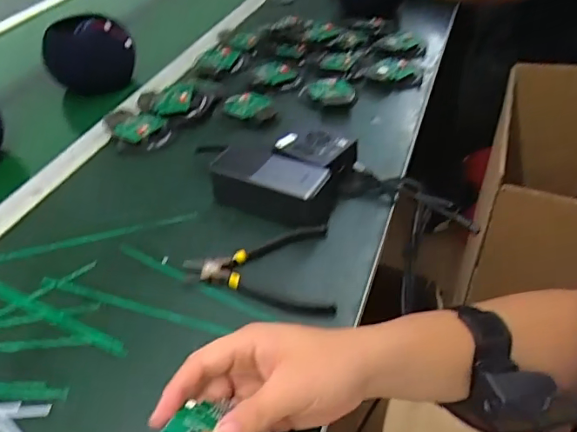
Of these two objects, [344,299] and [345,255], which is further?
[345,255]

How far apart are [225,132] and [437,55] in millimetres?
403

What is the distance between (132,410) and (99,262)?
0.170m

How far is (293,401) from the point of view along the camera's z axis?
335 millimetres

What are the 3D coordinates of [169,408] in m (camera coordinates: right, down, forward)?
(-0.076, 0.123, 0.330)

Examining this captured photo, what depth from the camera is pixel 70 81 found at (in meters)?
0.825

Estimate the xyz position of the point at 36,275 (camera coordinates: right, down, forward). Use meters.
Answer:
(-0.248, 0.058, 0.514)

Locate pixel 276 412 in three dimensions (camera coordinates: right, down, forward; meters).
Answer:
(-0.008, 0.127, 0.331)

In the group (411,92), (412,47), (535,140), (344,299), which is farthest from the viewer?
(535,140)

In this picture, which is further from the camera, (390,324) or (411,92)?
(411,92)

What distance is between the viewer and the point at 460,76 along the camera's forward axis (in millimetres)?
1215

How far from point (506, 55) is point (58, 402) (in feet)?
3.911

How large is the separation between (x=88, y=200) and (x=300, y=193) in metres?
0.344

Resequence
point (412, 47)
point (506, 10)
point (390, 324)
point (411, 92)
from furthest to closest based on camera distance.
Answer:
point (506, 10) → point (412, 47) → point (411, 92) → point (390, 324)

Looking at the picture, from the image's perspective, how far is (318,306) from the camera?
1.535ft

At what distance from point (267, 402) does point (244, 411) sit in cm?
1.5

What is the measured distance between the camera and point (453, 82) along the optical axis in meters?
1.224

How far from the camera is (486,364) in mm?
397

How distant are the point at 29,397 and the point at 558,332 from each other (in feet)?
1.422

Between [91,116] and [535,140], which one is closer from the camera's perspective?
[91,116]

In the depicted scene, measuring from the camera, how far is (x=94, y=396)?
1.368ft

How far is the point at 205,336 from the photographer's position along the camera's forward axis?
18.12 inches

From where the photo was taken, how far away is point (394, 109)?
744 mm
